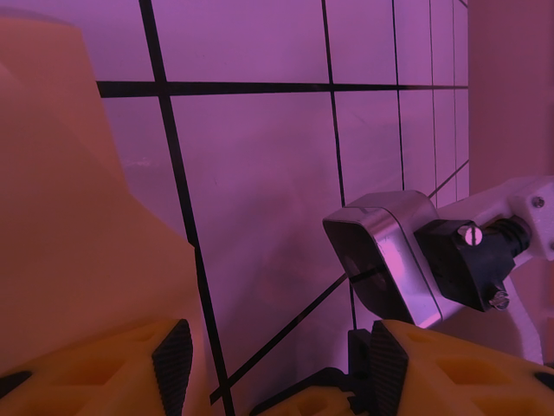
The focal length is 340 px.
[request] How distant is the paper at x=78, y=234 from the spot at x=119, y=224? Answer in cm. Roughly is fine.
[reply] 1 centimetre.
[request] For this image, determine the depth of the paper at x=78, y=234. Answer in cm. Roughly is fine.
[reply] 8 centimetres.
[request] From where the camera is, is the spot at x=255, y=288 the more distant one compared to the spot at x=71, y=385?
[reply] Yep.
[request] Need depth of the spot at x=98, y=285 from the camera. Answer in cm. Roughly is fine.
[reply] 8 centimetres.
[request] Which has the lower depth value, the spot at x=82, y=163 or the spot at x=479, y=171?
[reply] The spot at x=82, y=163.
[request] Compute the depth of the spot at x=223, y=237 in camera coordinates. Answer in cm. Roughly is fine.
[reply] 12 centimetres.
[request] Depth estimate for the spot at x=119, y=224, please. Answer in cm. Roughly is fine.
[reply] 9 centimetres.
